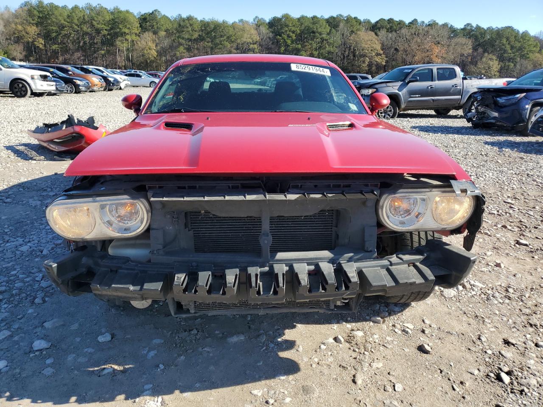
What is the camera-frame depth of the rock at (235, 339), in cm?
240.4
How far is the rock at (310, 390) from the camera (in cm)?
200.6
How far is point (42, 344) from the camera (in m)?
2.29
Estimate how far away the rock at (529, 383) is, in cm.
202.7
